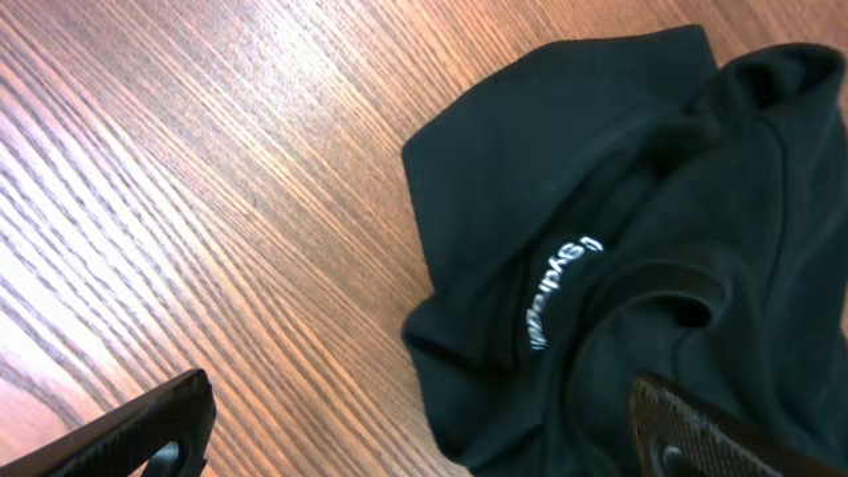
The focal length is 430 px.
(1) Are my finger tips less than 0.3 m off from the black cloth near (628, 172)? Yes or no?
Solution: Yes.
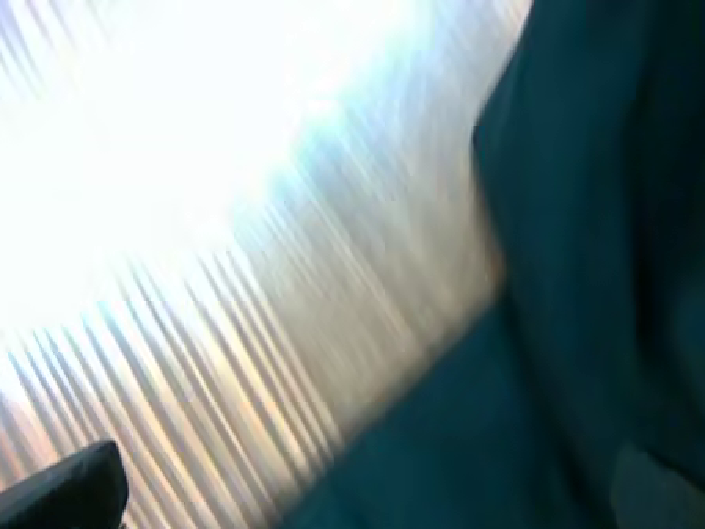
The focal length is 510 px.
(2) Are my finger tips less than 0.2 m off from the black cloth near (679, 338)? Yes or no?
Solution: Yes.
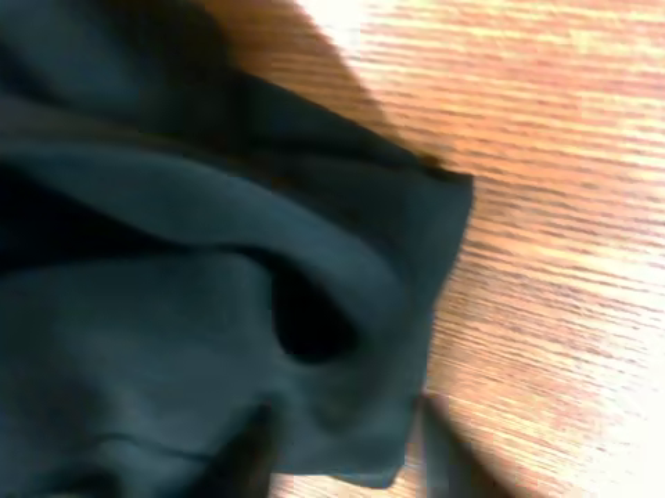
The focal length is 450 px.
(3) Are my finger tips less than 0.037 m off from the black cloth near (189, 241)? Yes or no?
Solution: No.
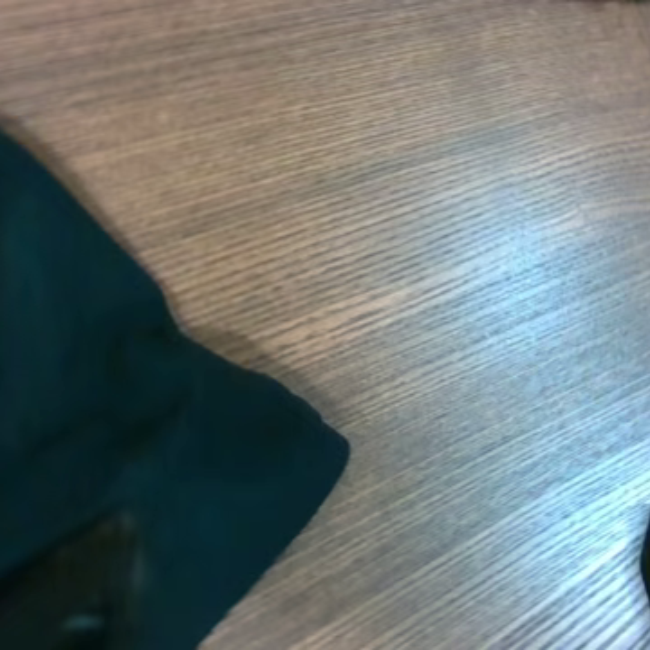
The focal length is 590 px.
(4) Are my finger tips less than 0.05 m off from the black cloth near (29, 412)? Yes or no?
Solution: No.
